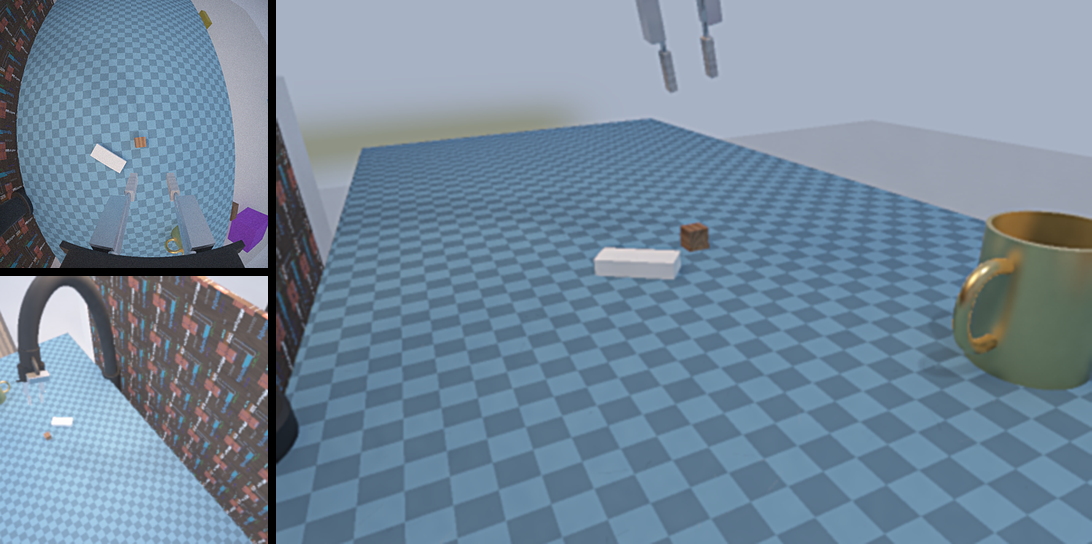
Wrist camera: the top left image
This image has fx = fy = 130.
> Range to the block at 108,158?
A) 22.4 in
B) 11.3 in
B
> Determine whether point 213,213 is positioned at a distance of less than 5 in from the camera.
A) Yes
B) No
B
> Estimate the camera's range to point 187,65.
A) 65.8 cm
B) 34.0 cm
B
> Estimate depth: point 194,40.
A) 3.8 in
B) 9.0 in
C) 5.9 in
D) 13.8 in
D
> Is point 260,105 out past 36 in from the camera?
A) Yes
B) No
A
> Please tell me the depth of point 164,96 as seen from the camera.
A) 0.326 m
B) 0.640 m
A
